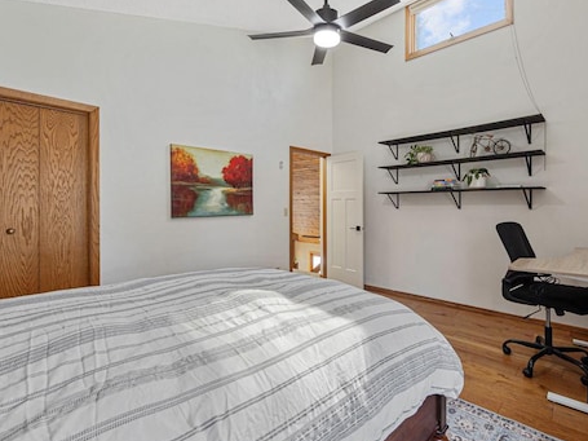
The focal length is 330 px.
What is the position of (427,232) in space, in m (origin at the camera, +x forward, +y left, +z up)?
(3.91, -1.66, -0.14)

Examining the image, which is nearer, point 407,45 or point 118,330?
point 118,330

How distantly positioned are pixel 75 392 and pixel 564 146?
12.5 feet

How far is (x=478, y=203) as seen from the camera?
342 cm

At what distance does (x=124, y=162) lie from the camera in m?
3.31

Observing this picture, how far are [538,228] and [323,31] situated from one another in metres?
2.71

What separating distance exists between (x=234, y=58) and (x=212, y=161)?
1.24 metres

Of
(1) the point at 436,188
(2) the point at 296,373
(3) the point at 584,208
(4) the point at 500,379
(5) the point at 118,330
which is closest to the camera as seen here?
(2) the point at 296,373

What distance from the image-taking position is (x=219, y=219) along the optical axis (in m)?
3.93

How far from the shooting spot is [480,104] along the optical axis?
340cm

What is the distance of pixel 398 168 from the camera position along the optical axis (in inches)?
162

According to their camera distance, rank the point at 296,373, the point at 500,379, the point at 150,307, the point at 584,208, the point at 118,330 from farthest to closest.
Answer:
the point at 584,208, the point at 500,379, the point at 150,307, the point at 118,330, the point at 296,373

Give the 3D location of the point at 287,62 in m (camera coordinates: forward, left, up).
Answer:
(4.45, 0.05, 2.11)

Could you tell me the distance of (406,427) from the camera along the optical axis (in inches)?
49.7

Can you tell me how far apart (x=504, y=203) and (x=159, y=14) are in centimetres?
392

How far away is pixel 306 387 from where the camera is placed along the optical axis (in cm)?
91

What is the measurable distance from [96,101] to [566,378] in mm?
4317

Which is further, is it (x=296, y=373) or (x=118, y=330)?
(x=118, y=330)

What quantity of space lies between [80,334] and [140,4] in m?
3.03

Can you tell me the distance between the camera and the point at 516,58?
123 inches

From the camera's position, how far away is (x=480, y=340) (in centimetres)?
275

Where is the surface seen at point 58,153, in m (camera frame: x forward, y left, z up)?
(3.06, 1.96, 0.57)

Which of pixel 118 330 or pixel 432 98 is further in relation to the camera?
pixel 432 98
